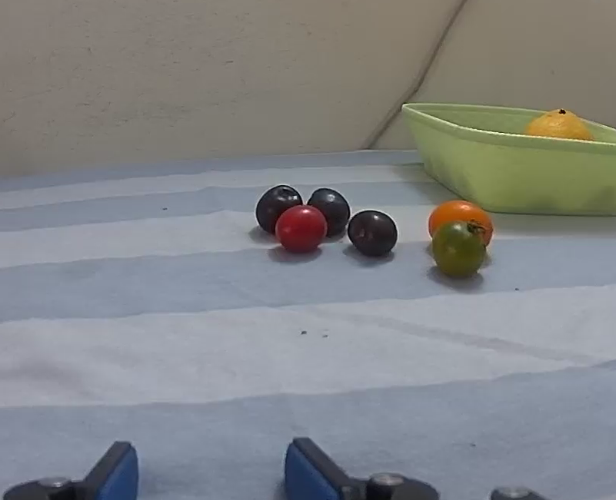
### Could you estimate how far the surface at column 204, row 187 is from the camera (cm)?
42.0

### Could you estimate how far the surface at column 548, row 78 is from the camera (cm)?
57.8

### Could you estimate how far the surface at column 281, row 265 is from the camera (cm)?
28.8

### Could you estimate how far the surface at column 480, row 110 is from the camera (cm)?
49.7

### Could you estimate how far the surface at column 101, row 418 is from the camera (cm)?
17.8

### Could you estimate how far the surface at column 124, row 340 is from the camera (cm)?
22.2

